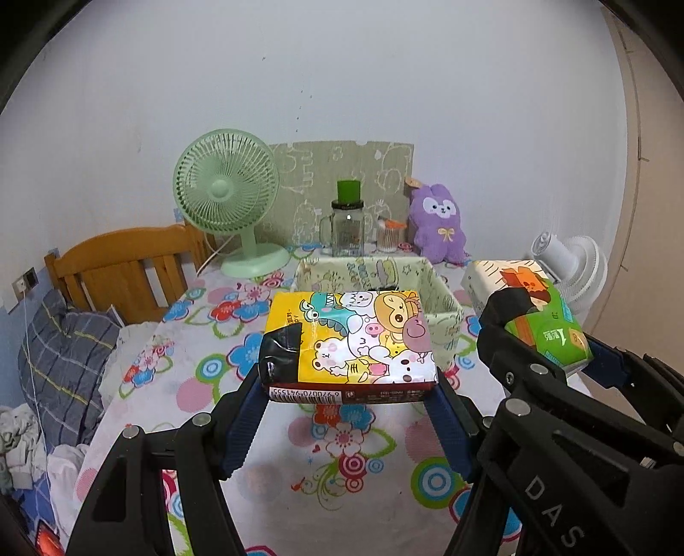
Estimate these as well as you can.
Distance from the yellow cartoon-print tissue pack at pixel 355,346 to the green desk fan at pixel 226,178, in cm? Roughly 42.8 centimetres
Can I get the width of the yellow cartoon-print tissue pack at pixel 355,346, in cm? Roughly 4.8 centimetres
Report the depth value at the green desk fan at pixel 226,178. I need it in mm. Roughly 396 millimetres
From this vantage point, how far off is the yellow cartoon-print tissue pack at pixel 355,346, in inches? Roughly 4.2 inches
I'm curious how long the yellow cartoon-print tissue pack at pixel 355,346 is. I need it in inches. Roughly 2.8 inches
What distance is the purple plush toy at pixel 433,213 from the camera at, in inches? Roughly 23.0 inches
